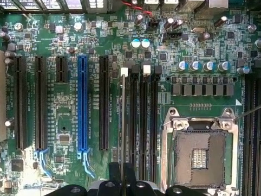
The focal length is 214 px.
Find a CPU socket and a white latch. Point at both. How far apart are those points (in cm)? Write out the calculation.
CPU socket: pixel (199, 153), depth ~ 21.1 cm
White latch: pixel (125, 72), depth ~ 19.1 cm
Gap across the image ~ 10.9 cm
Depth gap = 21.1 - 19.1 = 2.0 cm
Total distance = sqrt(gap across the image**2 + depth gap**2) = sqrt(10.9**2 + 2.0**2) = 11.1 cm
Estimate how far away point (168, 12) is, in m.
0.206
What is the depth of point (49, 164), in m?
0.214
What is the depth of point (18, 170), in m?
0.213
